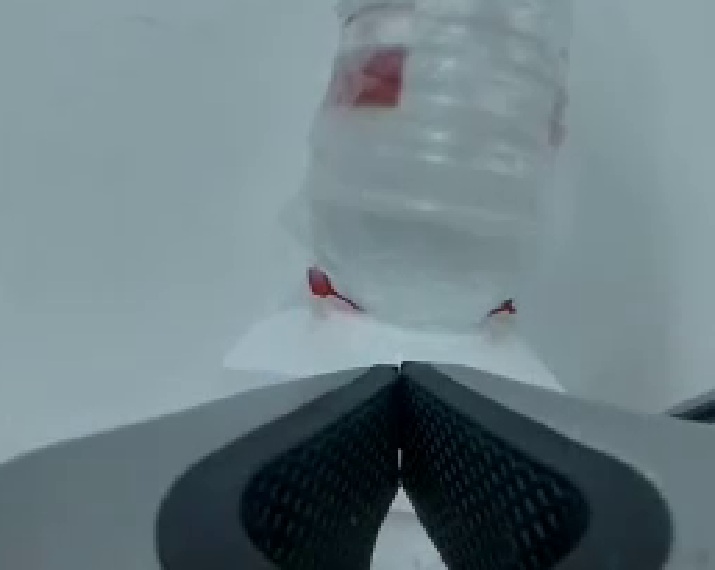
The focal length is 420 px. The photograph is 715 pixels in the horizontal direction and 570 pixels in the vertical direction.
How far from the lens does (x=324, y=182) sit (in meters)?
0.370

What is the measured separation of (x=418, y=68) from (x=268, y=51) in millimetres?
349

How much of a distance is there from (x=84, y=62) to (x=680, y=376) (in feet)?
3.707

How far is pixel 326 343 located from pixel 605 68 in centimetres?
56.2

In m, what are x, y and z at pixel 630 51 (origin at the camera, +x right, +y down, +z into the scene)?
(0.431, -0.342, 0.502)

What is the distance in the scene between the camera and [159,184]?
24.10 inches

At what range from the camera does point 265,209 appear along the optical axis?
60.4cm

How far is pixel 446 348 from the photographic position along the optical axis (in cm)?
40.5

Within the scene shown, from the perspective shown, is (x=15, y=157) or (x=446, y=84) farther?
(x=15, y=157)

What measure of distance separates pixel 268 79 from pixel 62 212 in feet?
1.376

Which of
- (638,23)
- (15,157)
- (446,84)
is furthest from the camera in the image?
(15,157)

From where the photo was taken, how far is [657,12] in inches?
18.88

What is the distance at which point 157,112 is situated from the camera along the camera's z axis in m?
0.588

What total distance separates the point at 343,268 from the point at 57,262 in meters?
0.567

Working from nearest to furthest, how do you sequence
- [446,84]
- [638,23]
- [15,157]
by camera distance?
[446,84] → [638,23] → [15,157]

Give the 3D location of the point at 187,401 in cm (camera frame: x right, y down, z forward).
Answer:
(-26.9, 19.5, 68.6)

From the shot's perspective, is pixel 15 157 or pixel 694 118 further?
pixel 15 157

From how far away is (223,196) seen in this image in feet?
1.988

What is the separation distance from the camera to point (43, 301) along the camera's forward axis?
2.229 feet

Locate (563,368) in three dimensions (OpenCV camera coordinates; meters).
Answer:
(0.308, 0.141, 0.622)

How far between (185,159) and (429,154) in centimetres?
43.5

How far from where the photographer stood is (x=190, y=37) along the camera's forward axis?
1.830 ft

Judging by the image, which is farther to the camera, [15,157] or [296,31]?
[15,157]
